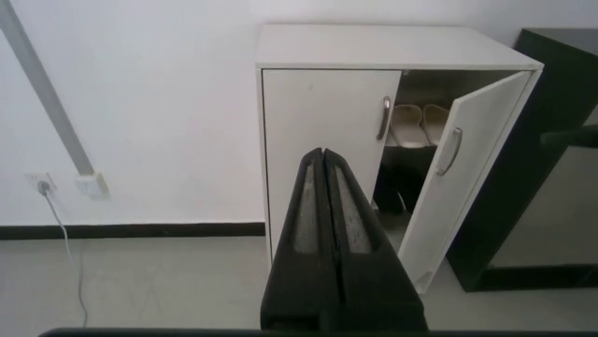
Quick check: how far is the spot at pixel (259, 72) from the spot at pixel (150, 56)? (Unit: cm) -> about 39.8 centimeters
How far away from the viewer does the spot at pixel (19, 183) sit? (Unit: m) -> about 0.940 meters
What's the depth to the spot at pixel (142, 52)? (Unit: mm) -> about 718 millimeters
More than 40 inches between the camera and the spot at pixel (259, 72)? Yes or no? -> no
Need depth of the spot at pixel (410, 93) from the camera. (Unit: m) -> about 0.823 meters
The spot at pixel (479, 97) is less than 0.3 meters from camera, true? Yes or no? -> no
